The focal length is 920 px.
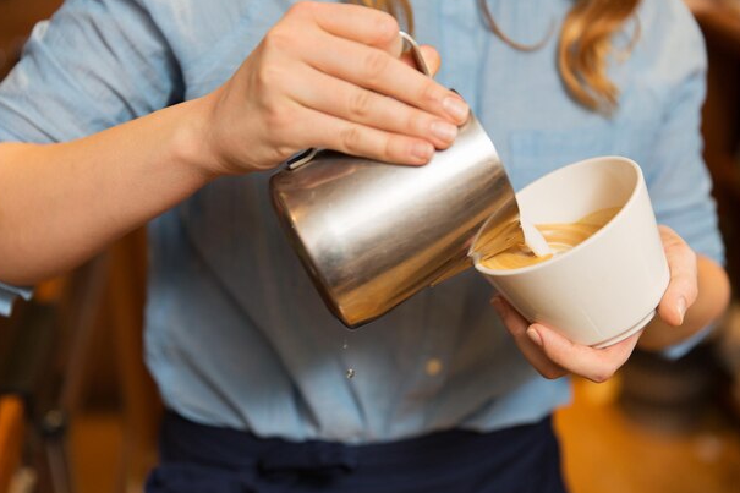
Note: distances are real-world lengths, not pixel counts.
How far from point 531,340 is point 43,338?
27.2 inches

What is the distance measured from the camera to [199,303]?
88 cm

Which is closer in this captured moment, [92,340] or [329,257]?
[329,257]

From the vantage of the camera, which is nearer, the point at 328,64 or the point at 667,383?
the point at 328,64

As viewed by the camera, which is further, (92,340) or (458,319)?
(92,340)

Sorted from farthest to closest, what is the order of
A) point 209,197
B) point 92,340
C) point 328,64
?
point 92,340
point 209,197
point 328,64

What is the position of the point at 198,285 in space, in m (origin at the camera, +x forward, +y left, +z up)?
(0.87, 0.16, -0.04)

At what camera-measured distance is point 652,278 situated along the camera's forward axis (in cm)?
66

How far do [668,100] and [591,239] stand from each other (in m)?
0.32

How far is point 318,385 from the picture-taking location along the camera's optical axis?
2.81 feet

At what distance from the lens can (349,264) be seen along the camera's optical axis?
0.60m

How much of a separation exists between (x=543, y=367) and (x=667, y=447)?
158 cm

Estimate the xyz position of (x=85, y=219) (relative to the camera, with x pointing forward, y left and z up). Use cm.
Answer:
(66, 21, 2)

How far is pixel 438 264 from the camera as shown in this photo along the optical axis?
0.64 metres

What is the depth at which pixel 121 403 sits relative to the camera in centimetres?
188

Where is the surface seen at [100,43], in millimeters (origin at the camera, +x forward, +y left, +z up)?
(705, 207, 156)

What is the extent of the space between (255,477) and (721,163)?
5.26 feet

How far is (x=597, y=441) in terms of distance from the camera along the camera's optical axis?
215 cm

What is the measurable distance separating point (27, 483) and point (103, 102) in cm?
58

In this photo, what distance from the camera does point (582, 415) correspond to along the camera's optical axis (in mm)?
2223

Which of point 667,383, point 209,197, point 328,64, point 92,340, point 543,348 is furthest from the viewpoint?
point 667,383

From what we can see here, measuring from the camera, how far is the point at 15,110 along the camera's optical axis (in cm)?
69

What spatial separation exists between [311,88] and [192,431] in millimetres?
478
